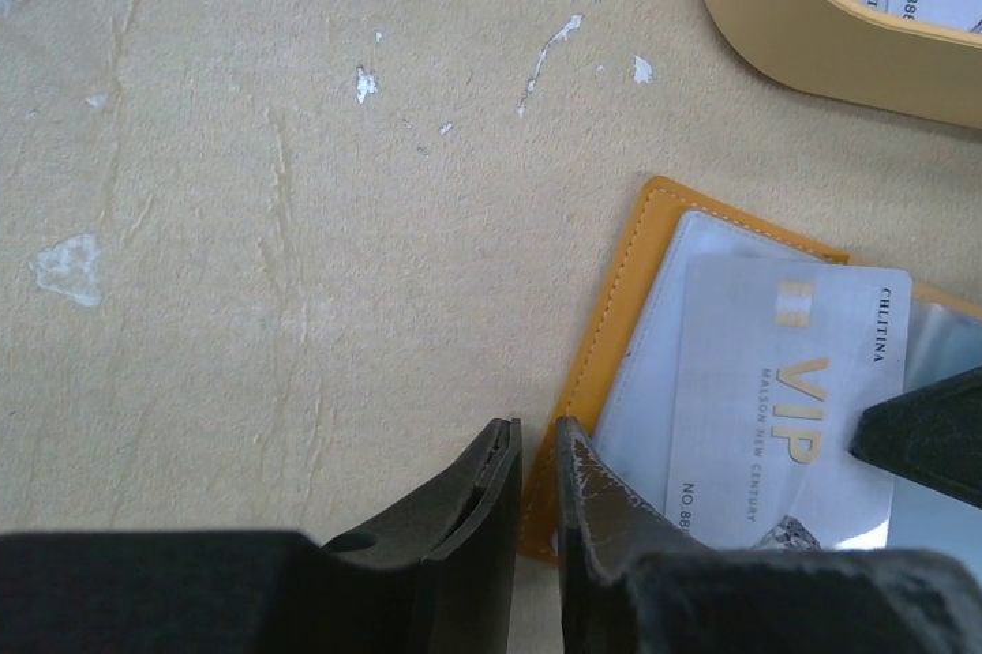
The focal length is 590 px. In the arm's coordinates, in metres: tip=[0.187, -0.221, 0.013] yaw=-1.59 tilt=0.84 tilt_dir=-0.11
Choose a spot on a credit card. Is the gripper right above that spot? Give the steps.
Credit card: at (794, 337)
Going straight down, the gripper lands at: (536, 428)
Error right in the image: about 0.064 m
Error up in the image: about 0.024 m
Image right, in the arm's axes = (cos(yaw), sin(yaw)) = (cos(-1.59), sin(-1.59)) = (-0.019, -1.000)
Image up, in the arm's axes = (-sin(yaw), cos(yaw)) = (1.000, -0.019)
Move = error right * image right + error up * image up = 0.064 * (-0.019, -1.000) + 0.024 * (1.000, -0.019) = (0.023, -0.064) m
New position = tip + move = (0.187, -0.221) + (0.023, -0.064) = (0.210, -0.285) m
Distance to move = sqrt(0.023^2 + (-0.064)^2) = 0.068 m
Lined up (within 0.02 m)? 0.068 >= 0.02, so no
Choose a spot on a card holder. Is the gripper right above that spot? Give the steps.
Card holder: at (685, 225)
Going straight down, the gripper lands at: (536, 428)
Error right in the image: about 0.038 m
Error up in the image: about 0.054 m
Image right, in the arm's axes = (cos(yaw), sin(yaw)) = (cos(-1.59), sin(-1.59)) = (-0.019, -1.000)
Image up, in the arm's axes = (-sin(yaw), cos(yaw)) = (1.000, -0.019)
Move = error right * image right + error up * image up = 0.038 * (-0.019, -1.000) + 0.054 * (1.000, -0.019) = (0.053, -0.039) m
New position = tip + move = (0.187, -0.221) + (0.053, -0.039) = (0.240, -0.260) m
Distance to move = sqrt(0.053^2 + (-0.039)^2) = 0.066 m
Lined up (within 0.02 m)? 0.066 >= 0.02, so no
